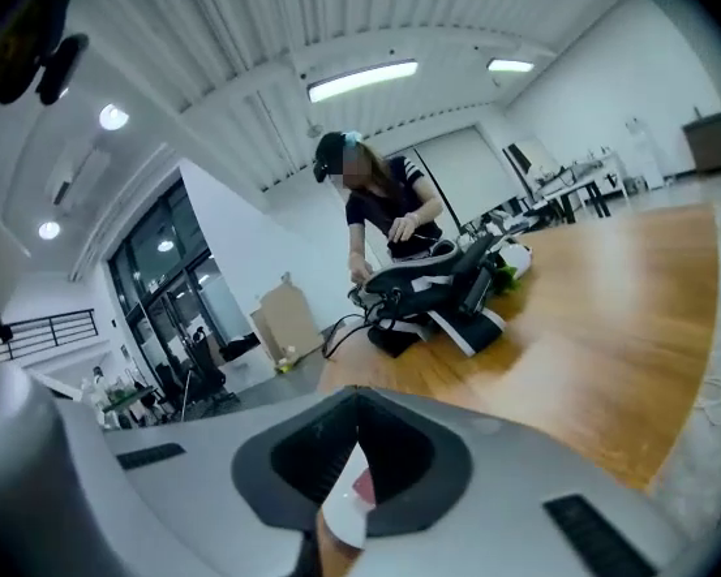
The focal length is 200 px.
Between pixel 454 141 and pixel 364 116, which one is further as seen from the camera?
pixel 454 141

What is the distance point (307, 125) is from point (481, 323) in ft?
9.890

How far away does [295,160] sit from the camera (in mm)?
2760

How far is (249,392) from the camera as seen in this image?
8.654 feet

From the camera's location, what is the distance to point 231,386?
283.0 cm

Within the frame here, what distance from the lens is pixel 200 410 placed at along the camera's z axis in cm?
226.6

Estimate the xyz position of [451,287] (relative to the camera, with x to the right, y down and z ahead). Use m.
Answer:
(0.161, -0.003, 0.330)

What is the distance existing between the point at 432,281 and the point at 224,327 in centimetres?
438.3

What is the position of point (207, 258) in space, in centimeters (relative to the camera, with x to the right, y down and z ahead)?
(-312.4, -63.9, 343.1)

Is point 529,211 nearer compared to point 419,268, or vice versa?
point 419,268

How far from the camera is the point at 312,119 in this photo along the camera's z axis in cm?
206.5

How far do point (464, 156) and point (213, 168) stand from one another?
169.33 inches

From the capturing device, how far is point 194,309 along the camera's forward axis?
345.6 centimetres

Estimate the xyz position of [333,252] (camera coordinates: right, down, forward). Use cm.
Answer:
(-46.0, -61.8, 327.7)

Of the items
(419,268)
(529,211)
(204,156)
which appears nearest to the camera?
(419,268)

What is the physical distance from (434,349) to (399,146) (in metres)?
3.974

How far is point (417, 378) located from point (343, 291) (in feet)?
9.936

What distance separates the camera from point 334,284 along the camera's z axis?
3304 millimetres

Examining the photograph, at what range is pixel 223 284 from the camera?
3.478m

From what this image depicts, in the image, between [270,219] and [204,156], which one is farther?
[270,219]

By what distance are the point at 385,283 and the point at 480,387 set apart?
0.873 ft

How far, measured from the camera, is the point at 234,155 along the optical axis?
1.950m

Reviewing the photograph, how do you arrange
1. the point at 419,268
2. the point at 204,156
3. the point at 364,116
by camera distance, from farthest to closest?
the point at 364,116, the point at 204,156, the point at 419,268
